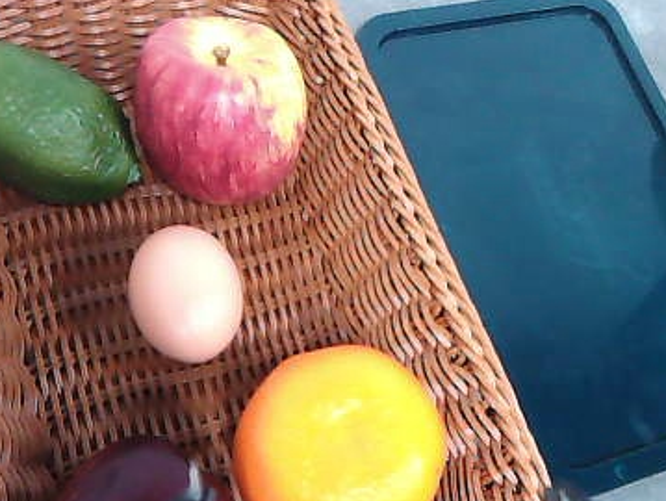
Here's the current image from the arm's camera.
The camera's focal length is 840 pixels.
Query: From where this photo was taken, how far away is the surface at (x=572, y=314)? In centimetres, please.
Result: 40.4
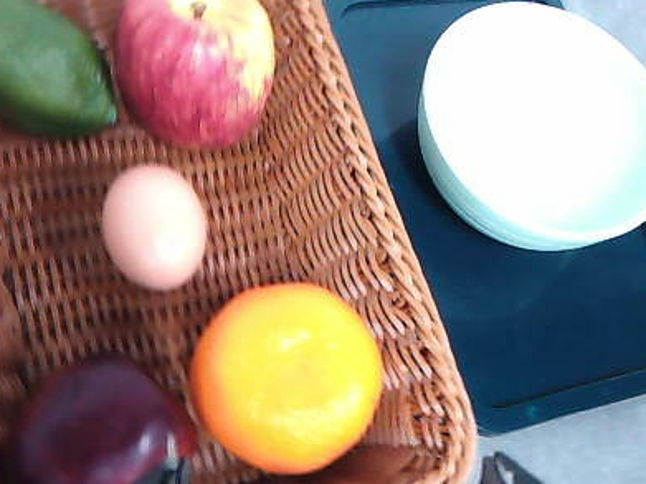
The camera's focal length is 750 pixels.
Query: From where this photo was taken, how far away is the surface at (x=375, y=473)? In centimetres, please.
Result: 30.3
